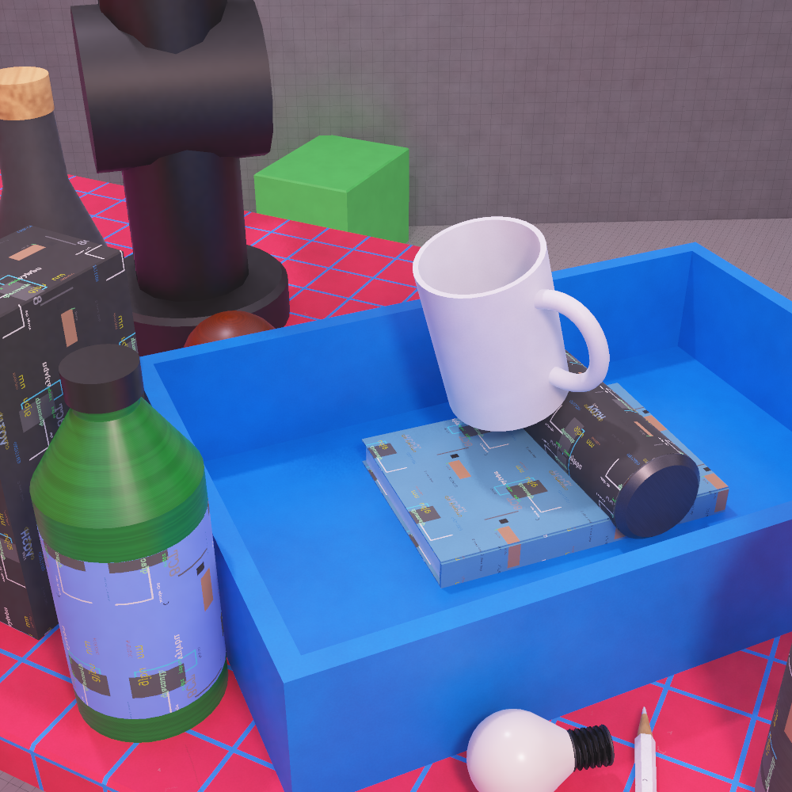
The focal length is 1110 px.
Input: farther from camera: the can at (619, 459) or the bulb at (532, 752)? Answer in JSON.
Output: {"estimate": "can"}
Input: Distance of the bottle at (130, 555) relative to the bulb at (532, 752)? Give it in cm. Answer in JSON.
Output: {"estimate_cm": 17}
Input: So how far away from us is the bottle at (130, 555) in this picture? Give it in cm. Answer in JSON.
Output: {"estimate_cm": 42}
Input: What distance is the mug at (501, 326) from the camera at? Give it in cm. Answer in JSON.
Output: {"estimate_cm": 56}
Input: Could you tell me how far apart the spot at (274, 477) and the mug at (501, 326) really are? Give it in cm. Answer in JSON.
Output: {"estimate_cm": 17}
